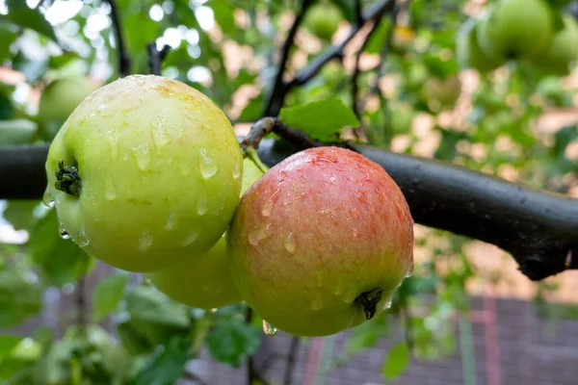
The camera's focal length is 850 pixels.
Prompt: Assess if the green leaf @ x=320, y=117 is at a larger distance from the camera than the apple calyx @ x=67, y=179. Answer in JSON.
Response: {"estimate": true}

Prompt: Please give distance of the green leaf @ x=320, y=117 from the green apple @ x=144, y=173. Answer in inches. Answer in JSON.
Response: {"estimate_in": 3.8}

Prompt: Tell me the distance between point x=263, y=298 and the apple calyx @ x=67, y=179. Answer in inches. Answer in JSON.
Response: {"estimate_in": 3.3}

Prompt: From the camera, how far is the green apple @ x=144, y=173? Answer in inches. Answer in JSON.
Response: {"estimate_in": 11.6}

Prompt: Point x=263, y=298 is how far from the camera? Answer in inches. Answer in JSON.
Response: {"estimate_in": 12.2}

